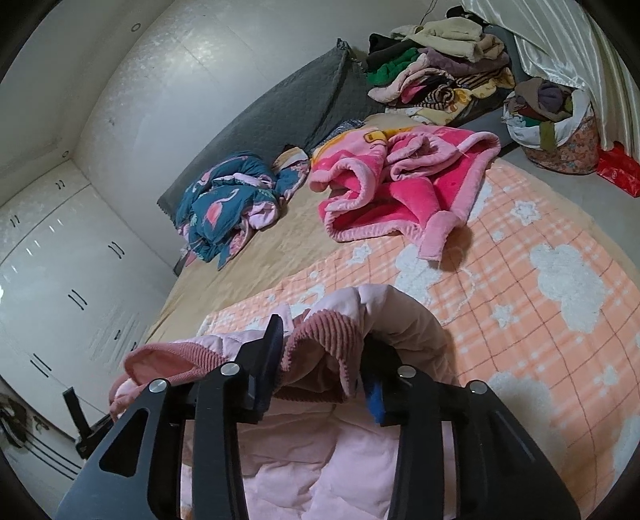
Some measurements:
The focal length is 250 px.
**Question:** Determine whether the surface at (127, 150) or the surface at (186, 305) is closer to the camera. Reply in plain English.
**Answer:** Depth-wise, of the surface at (127, 150) and the surface at (186, 305), the nearer is the surface at (186, 305).

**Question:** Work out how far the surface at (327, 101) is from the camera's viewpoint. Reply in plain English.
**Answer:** Measured from the camera, the surface at (327, 101) is 1.48 m away.

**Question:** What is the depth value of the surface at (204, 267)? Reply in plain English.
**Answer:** The z-distance from the camera to the surface at (204, 267) is 1.40 m.

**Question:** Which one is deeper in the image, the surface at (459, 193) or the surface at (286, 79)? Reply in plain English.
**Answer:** In terms of distance to the camera, between the surface at (286, 79) and the surface at (459, 193) the larger belongs to the surface at (286, 79).

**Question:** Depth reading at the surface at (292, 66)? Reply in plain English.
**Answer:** From the lens, the surface at (292, 66) is about 1.48 m away.

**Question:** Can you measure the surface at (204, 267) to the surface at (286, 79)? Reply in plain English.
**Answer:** The 3D distance between the surface at (204, 267) and the surface at (286, 79) comes to 1.53 m.

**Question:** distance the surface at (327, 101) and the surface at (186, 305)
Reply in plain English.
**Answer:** The segment joining the surface at (327, 101) and the surface at (186, 305) has a length of 1.61 m.

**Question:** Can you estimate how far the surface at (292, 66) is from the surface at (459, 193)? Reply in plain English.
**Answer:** The 3D distance between the surface at (459, 193) and the surface at (292, 66) comes to 1.83 m.

